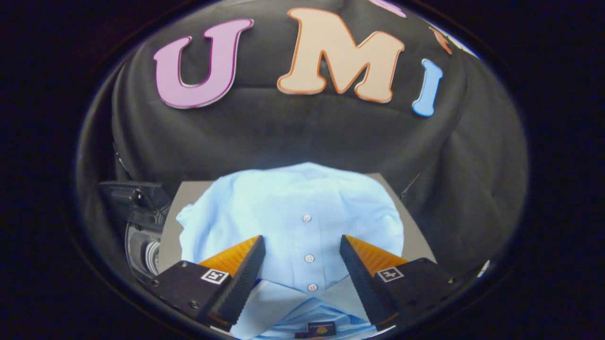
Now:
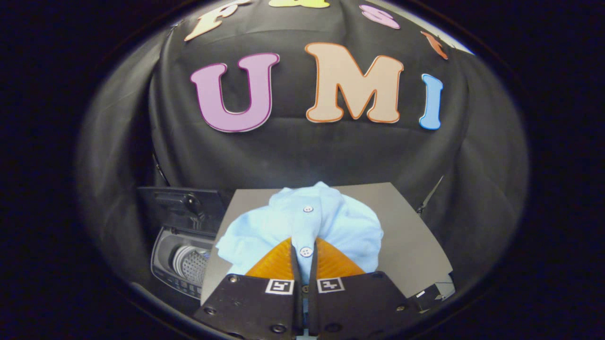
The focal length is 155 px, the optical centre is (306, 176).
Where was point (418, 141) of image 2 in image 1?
[408, 125]
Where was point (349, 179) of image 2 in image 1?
[327, 161]
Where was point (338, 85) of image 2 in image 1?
[323, 52]
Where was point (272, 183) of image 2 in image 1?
[236, 166]
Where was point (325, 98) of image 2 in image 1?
[304, 65]
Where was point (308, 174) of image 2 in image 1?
[280, 155]
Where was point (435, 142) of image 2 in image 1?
[426, 129]
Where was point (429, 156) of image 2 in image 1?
[418, 144]
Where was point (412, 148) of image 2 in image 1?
[401, 133]
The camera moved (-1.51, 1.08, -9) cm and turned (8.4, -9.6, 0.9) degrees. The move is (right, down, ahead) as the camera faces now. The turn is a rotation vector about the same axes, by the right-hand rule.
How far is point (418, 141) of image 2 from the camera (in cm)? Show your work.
In image 1: (408, 125)
Lens distortion: too large to triangulate
Estimated depth ≈ 48.4 cm
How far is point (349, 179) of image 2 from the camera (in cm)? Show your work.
In image 1: (327, 161)
Lens distortion: small
Corrected for the turn = (327, 161) rotated by (-8.4, 9.6, -0.9) degrees = (354, 183)
Shift in x = 354 - 349 = 5 px, too small to triangulate
Estimated depth ≈ 56.7 cm
